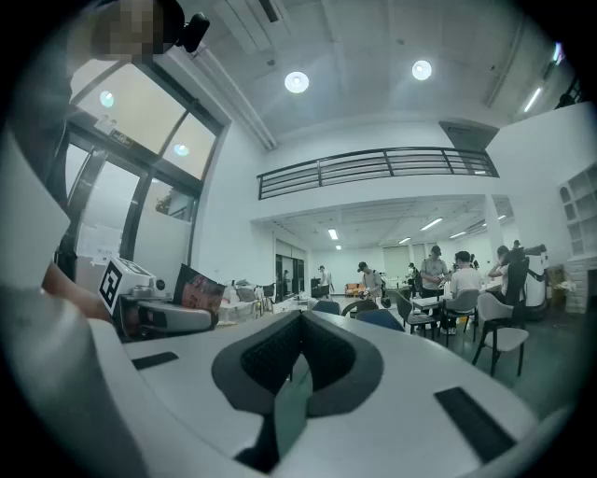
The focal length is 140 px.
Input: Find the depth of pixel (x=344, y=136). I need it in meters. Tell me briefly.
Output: Around 3.4 m.
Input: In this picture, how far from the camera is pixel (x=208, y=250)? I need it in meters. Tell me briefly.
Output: It's about 2.3 m away.
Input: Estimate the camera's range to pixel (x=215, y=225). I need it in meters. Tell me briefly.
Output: Pixel (x=215, y=225) sits about 2.5 m away.
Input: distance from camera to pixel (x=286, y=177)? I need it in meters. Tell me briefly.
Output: 3.6 m or so.
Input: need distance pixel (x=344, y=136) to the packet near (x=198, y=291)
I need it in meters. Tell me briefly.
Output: 4.6 m
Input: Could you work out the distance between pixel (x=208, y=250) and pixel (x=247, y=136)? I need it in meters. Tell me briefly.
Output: roughly 3.4 m
